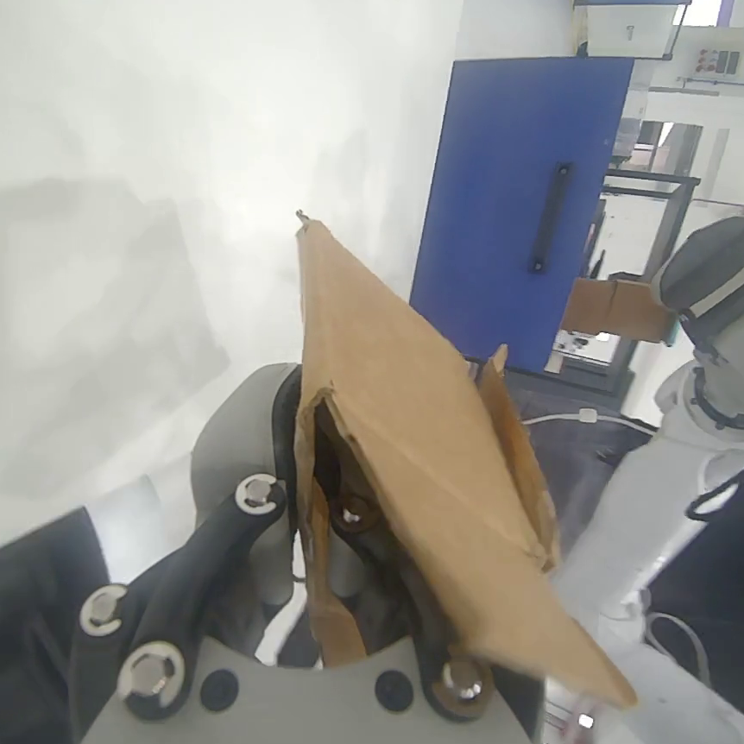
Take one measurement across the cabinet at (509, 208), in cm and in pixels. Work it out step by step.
Real span: about 40.0 cm
Endpoints: (476, 356), (545, 57)
Span in the image = sqrt((545 - 476)^2 + (356 - 57)^2) = 307 px
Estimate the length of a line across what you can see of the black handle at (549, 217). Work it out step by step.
Real span: about 14.1 cm
Endpoints: (535, 272), (565, 162)
Span in the image = sqrt((565 - 535)^2 + (272 - 162)^2) = 114 px
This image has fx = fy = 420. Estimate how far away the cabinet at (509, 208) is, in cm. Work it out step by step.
Distance = focal length * real span / span in the image = 420 * 40.0 / 307 = 54.7 cm
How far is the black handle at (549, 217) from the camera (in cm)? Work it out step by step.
Distance = focal length * real span / span in the image = 420 * 14.1 / 114 = 51.9 cm
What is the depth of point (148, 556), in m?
0.276
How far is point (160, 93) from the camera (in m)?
0.188
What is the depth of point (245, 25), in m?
0.215
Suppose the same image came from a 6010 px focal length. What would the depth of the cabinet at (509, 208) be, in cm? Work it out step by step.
Distance = focal length * real span / span in the image = 6010 * 40.0 / 307 = 783.1 cm
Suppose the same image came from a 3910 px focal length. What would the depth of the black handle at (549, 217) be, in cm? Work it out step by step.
Distance = focal length * real span / span in the image = 3910 * 14.1 / 114 = 483.6 cm
